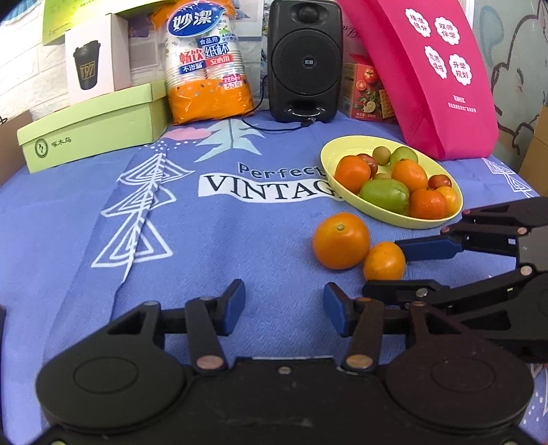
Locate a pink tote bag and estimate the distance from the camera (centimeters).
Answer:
[435,75], 32.9 centimeters

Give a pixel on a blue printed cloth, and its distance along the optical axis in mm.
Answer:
(205, 239), 192 mm

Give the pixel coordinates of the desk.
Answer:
(239, 239)

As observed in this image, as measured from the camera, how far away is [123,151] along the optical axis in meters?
0.314

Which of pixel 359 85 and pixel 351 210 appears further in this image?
pixel 359 85

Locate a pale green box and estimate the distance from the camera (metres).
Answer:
(92,126), 0.284 metres

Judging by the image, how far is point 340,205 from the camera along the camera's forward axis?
0.798 feet

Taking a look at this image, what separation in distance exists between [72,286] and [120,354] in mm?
146

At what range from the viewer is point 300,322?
14.6 centimetres

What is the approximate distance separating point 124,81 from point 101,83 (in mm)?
59

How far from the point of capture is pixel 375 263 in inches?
6.28

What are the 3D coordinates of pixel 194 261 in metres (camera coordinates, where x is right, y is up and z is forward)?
(-0.064, -0.025, 0.176)

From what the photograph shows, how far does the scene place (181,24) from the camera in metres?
0.295

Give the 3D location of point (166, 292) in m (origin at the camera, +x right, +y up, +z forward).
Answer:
(-0.078, -0.044, 0.153)

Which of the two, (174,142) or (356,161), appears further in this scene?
(174,142)

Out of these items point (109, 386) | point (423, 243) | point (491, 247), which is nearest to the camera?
point (109, 386)

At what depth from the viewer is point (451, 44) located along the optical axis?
0.344 m

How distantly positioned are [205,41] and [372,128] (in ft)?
1.052

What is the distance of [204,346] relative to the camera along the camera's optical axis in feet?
0.216

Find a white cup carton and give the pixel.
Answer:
[97, 63]

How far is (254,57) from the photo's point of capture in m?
0.429

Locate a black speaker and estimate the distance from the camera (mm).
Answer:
(304, 61), 346 mm

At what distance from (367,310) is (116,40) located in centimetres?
49.1
